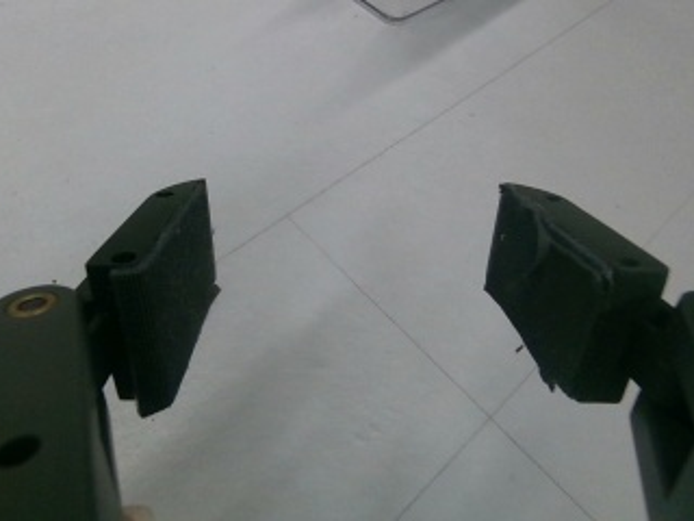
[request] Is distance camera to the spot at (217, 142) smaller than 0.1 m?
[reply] Nope.
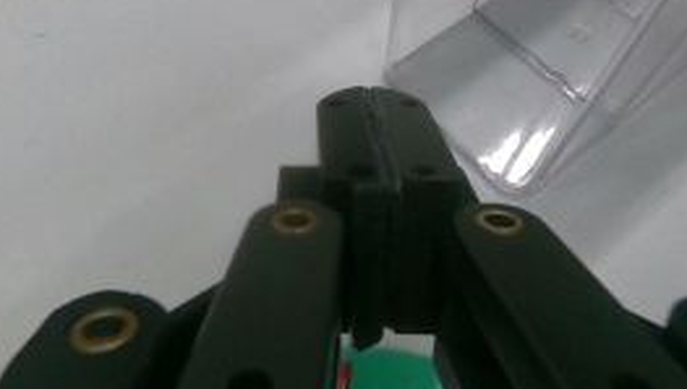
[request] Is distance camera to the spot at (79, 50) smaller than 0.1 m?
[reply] Nope.
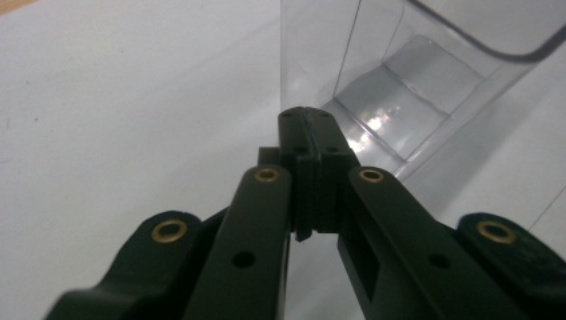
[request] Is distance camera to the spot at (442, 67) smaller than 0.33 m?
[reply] Yep.
